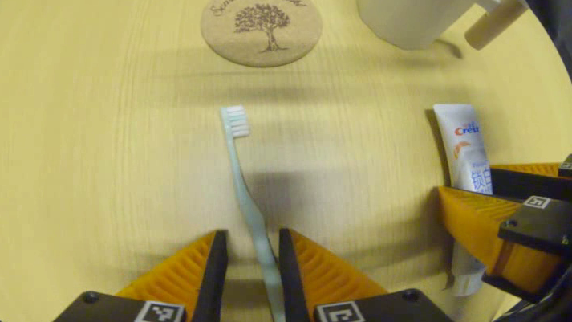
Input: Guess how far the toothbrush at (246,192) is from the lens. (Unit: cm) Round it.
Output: 16 centimetres
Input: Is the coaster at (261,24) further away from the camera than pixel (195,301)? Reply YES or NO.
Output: YES
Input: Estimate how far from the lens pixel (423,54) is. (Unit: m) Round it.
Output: 0.20 metres
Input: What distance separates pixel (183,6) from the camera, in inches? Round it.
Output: 7 inches
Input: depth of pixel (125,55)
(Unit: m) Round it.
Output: 0.16 metres
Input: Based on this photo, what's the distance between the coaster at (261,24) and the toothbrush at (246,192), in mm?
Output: 145 millimetres
